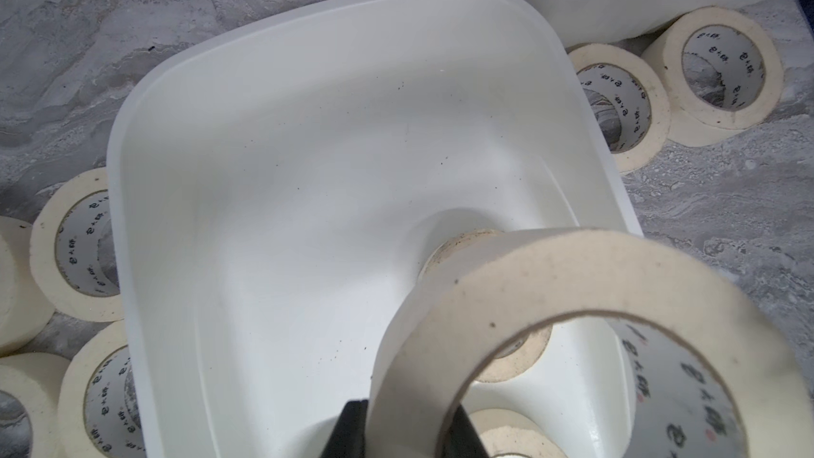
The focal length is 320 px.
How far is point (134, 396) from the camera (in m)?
0.27
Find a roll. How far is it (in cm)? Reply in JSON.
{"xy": [72, 226], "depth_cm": 26.1}
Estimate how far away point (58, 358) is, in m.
0.27
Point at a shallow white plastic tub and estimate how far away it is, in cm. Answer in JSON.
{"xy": [381, 122], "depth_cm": 30.8}
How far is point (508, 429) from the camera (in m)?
0.24
